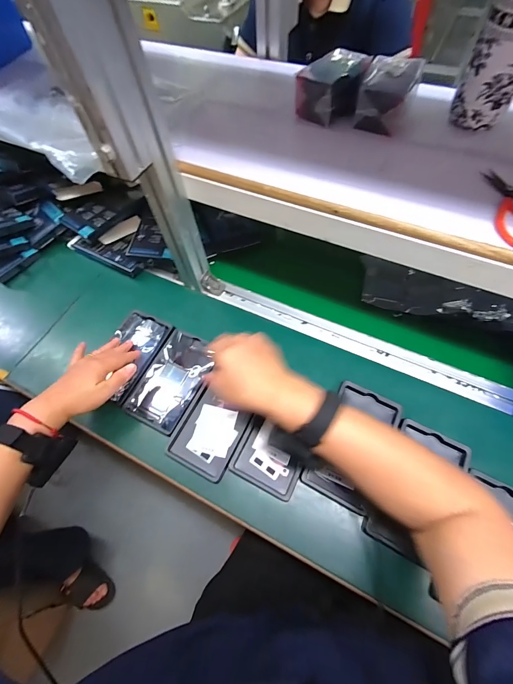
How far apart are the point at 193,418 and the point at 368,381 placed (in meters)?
0.283

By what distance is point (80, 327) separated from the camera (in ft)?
1.863

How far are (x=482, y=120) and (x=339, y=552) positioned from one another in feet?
1.891

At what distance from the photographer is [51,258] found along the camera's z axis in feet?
2.135

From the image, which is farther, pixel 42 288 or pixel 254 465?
pixel 42 288

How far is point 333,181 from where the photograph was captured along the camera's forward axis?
470 millimetres

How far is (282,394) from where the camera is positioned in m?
0.344

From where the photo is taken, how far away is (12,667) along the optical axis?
0.717m

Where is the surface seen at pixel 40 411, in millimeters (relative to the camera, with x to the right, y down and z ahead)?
(-266, 86, 383)

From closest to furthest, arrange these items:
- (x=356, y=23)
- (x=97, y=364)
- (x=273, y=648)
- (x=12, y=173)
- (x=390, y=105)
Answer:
1. (x=273, y=648)
2. (x=390, y=105)
3. (x=97, y=364)
4. (x=12, y=173)
5. (x=356, y=23)

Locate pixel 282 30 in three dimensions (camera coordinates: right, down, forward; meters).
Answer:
(0.042, -0.506, 0.505)

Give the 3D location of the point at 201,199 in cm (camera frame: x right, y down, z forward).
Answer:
(-8.1, -20.7, 45.3)

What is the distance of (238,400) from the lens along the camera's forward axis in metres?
0.364

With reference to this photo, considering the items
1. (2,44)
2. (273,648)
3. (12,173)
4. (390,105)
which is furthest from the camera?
(12,173)

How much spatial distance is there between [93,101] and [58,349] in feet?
1.326

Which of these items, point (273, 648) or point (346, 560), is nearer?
point (273, 648)

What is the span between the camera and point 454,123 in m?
0.404

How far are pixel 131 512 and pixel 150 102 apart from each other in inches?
46.20

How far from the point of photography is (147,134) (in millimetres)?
348

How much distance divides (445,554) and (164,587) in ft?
3.467

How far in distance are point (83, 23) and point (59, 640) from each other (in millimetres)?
1291

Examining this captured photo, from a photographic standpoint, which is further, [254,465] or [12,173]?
[12,173]

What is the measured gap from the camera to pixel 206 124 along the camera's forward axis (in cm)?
44.5
